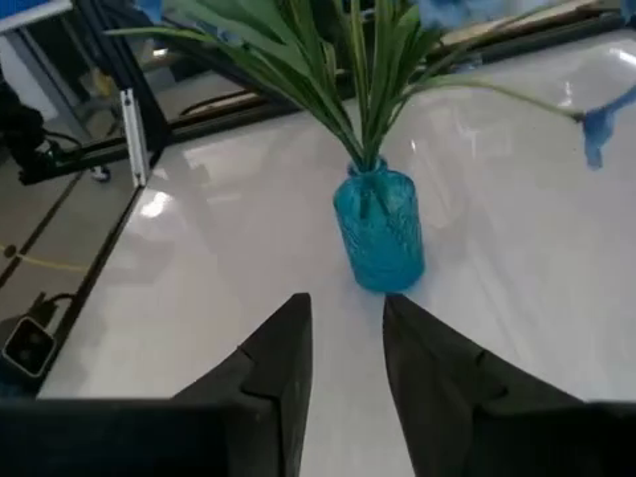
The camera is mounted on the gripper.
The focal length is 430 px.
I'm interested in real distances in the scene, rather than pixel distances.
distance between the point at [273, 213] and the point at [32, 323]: 26.3cm.
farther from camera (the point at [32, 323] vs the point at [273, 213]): The point at [273, 213].
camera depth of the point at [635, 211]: 36.7cm.
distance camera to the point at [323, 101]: 26.4cm.
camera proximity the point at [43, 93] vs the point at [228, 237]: The point at [228, 237].
